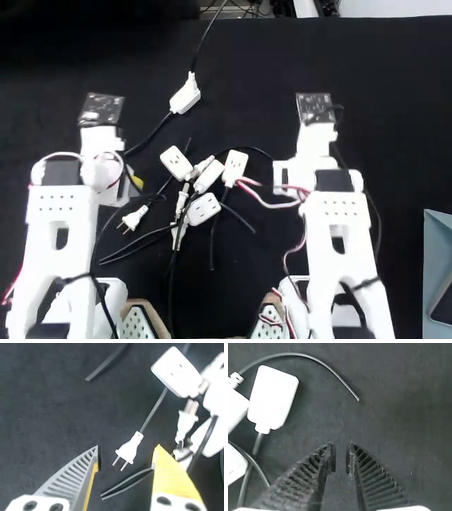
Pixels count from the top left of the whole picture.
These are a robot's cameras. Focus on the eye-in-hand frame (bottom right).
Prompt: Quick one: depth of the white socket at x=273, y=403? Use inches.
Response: 6.8 inches

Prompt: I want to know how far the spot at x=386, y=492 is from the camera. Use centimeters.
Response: 9.0 centimeters

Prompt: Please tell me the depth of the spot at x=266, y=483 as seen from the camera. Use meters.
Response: 0.195 meters

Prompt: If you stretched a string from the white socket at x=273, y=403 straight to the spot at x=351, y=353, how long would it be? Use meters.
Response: 0.081 meters

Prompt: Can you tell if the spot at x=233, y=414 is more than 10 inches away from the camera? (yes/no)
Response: no

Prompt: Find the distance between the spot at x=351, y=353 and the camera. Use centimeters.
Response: 18.3 centimeters

